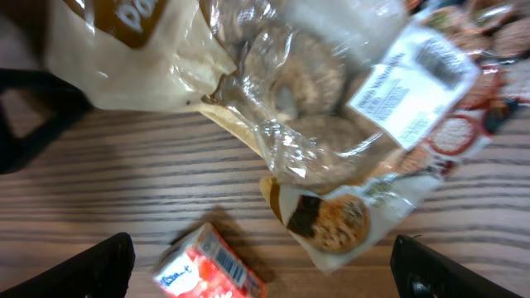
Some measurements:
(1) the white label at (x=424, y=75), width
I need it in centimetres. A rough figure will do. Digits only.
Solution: 5
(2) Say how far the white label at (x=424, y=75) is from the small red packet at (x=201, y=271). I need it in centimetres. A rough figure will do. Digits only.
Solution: 17
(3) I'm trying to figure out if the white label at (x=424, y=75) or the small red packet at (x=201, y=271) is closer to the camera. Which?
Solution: white label
